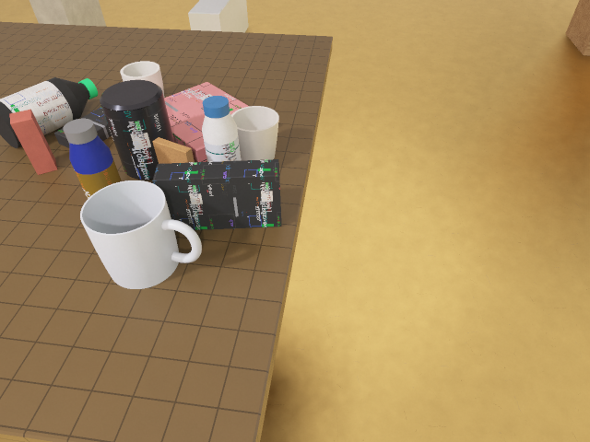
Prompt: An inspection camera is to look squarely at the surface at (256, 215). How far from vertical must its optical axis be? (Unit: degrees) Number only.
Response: 90

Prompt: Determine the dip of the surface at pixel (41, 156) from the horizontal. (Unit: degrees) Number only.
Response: 90

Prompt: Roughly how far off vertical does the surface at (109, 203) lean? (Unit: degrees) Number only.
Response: 0

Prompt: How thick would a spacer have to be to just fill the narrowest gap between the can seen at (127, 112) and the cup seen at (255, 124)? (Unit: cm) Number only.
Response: 8

